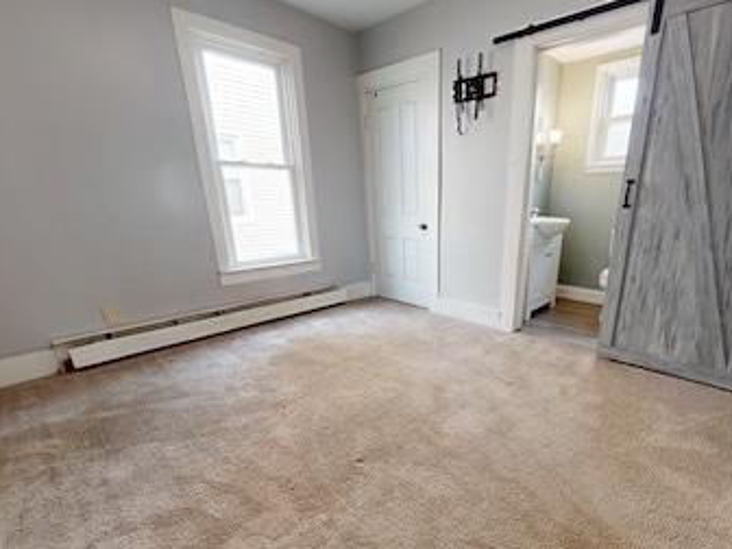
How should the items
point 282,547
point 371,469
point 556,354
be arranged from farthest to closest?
point 556,354, point 371,469, point 282,547

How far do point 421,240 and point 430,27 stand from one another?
160 centimetres

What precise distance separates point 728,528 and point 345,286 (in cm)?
327

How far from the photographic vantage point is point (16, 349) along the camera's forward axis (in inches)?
102

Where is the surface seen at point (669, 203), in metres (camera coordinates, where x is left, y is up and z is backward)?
(-1.72, 0.39, -1.93)

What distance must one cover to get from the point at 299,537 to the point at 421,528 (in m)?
0.39

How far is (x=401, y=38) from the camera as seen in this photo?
336 cm

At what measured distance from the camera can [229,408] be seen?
6.80 feet

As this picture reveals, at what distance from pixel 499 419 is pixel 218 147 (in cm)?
272

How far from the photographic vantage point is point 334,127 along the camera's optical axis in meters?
3.69

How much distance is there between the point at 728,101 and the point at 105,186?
348cm

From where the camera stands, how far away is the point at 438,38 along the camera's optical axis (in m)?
3.08

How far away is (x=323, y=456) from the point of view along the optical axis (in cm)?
161

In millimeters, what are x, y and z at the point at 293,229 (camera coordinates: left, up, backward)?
(527, 340, -3656)

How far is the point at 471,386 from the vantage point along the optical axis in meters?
2.06

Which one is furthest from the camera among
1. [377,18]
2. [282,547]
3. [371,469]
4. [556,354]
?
[377,18]

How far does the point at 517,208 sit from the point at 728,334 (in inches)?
58.9

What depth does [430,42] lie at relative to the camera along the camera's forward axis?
3.15 meters

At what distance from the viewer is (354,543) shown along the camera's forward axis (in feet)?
3.79

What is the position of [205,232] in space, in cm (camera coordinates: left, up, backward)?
(106, 26, -316)

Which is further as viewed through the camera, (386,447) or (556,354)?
(556,354)

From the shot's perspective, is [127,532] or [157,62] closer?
[127,532]
